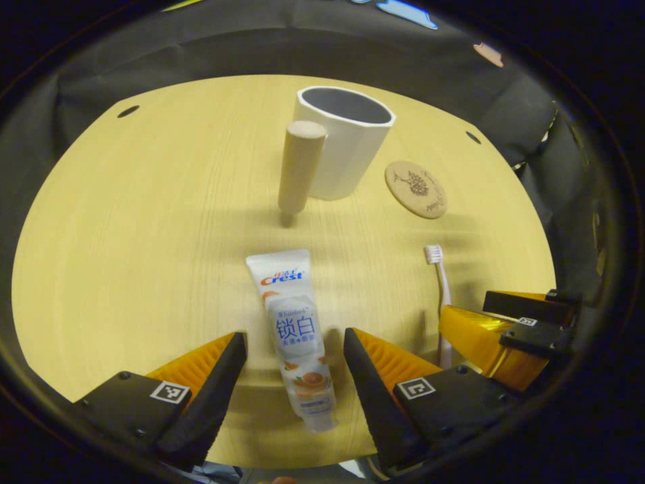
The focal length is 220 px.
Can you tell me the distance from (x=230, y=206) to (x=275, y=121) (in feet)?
0.565

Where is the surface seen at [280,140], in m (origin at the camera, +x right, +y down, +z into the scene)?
(-0.047, -0.143, 0.231)

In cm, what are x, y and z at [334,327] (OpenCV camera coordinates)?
(1.2, 7.7, 15.8)

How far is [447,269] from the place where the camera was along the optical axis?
219 mm

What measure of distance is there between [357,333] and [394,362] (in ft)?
0.134

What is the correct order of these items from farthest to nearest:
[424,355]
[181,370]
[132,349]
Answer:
[424,355] > [132,349] > [181,370]

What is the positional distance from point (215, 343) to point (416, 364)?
0.119m

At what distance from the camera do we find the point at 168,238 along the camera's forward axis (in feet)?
0.496

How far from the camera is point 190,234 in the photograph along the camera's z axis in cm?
15.7

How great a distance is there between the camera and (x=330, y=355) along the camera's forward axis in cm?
14.9

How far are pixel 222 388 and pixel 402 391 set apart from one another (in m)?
0.084

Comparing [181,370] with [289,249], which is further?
[289,249]

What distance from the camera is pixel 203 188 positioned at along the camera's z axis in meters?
0.177

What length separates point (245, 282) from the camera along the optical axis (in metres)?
0.154

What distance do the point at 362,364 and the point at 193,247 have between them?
158 millimetres

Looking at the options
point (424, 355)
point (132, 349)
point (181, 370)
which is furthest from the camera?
point (424, 355)

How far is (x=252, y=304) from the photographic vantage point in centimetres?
14.9

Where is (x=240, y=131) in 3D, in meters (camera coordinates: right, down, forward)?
(-0.098, -0.162, 0.224)

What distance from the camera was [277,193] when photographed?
0.193m

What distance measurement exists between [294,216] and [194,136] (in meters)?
0.186

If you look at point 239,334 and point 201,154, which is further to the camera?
point 201,154

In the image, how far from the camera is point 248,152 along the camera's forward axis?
209mm
